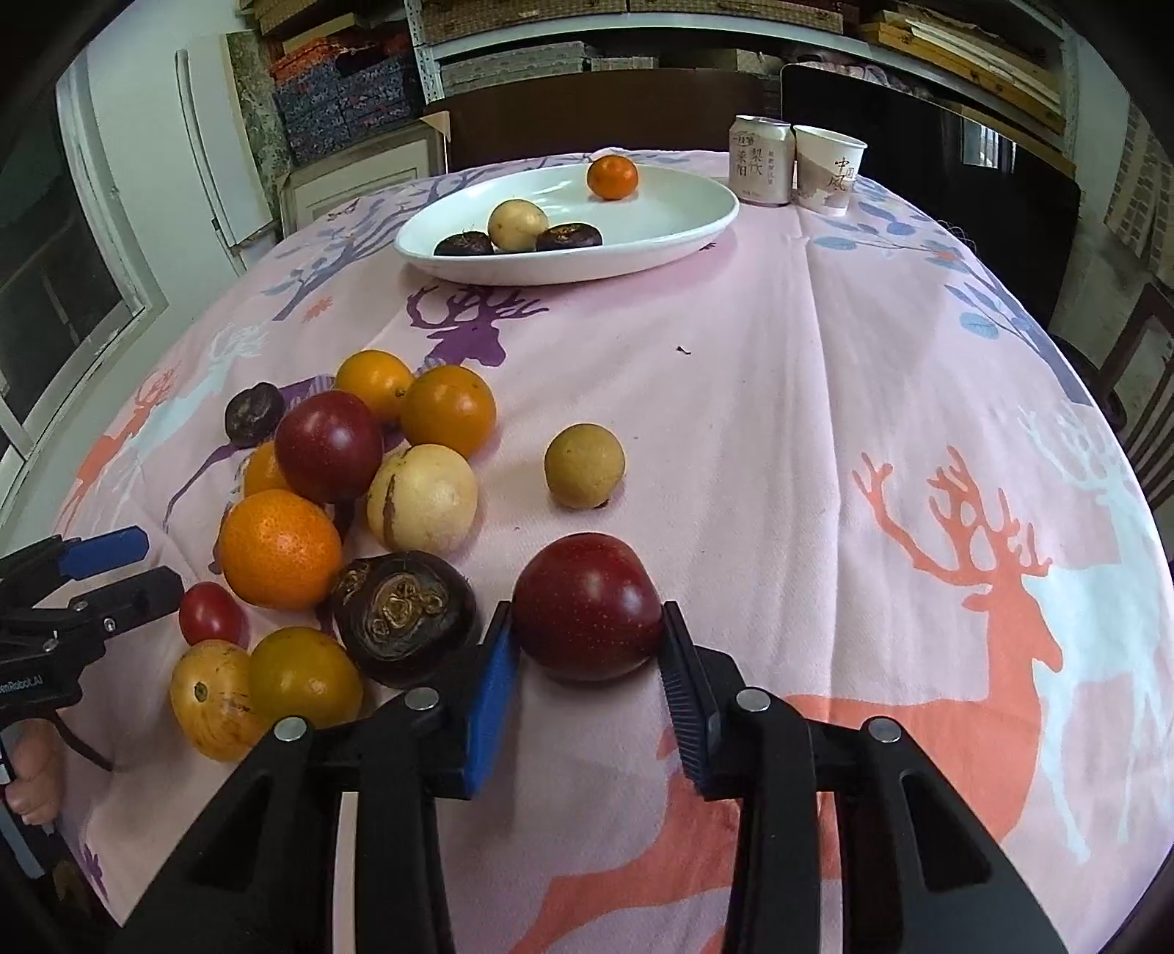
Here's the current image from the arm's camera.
In normalised coordinates running from -1 at the left edge to +1 at the right edge, is the paper cup's horizontal coordinate positive or negative? Positive
Going straight to the dark red plum from the paper cup, does the wrist move toward the image's right or left side? Left
Which side edge, left or right, would the dark purple fruit at (402,621) leave the frame through if it took the shortest horizontal path out? Left
In a pixel editor, which arrow, left or right, would you hold to drag a marker placed on the dark red plum over to the dark purple fruit at (402,621)? Left
Moving straight at a fixed speed, which of the dark purple fruit at (402,621) or the paper cup would take the camera more seconds to touch? The paper cup
